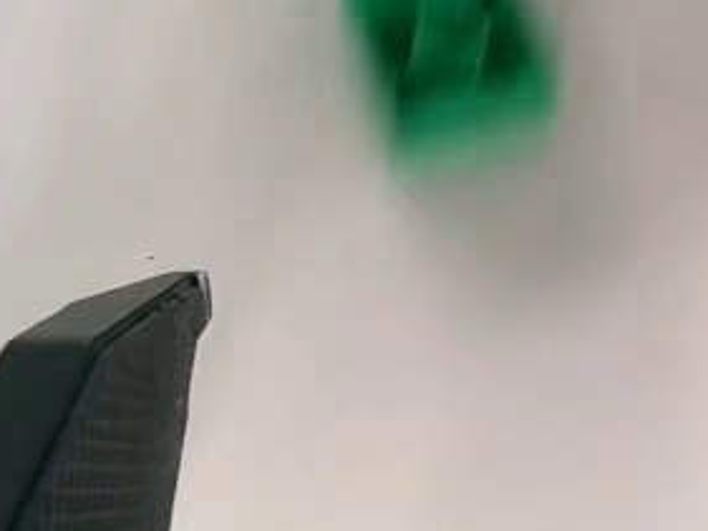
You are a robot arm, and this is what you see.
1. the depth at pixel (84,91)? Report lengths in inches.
That's 7.9 inches.
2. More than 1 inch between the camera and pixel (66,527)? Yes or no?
yes
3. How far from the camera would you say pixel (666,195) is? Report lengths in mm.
I'd estimate 188 millimetres.
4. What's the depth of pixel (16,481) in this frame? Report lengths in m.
Looks like 0.067 metres.
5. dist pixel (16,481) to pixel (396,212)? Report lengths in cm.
It's about 12.8 centimetres.
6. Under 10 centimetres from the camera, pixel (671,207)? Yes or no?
no
